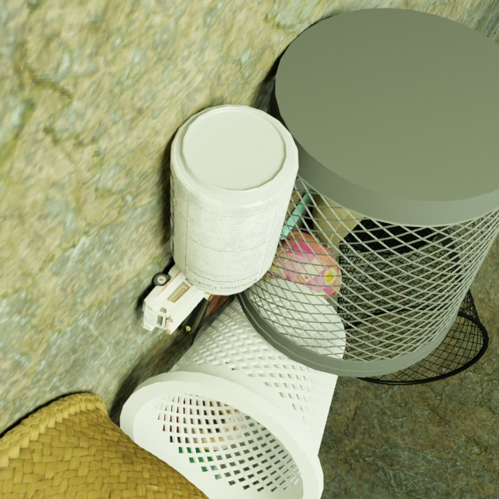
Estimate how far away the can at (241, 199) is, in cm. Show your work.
Endpoints: (233, 104), (233, 294)
True span ≈ 12.9 cm
Apparent span = 294 - 104 = 190 px
Focal length ≈ 710 px
Distance from the camera = focal length · true span / apparent span = 710 · 12.9 / 190 = 48.2 cm
